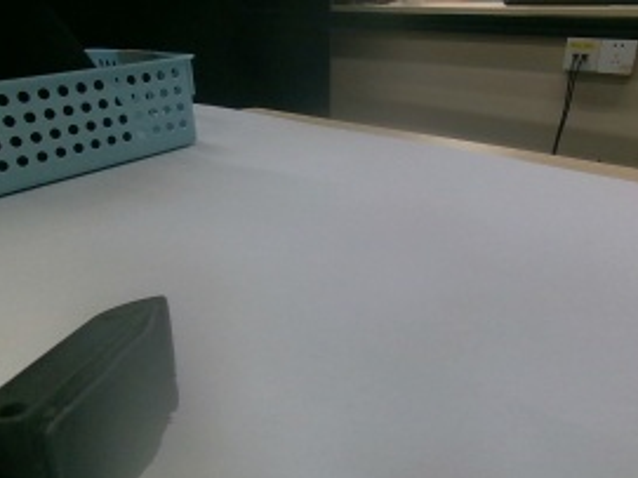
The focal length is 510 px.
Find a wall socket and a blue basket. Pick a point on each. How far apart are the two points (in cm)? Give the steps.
Wall socket: at (594, 55), depth ≈ 131.4 cm
Blue basket: at (8, 116), depth ≈ 38.0 cm
Gap across the image ≈ 97.7 cm
Depth gap = 131.4 - 38.0 = 93.4 cm
Straight-line distance = √(gap across the image² + depth gap²) = √(97.7² + 93.4²) = 135.2 cm
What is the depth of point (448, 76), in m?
1.56
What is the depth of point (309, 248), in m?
0.31
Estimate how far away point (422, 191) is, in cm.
39.4
